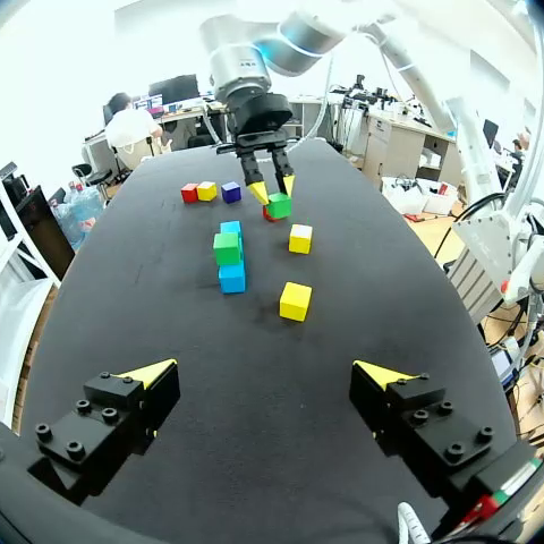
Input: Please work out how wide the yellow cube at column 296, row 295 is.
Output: Probably around 3.3 centimetres.
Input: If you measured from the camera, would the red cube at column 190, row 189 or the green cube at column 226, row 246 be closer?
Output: Pretty sure it's the green cube.
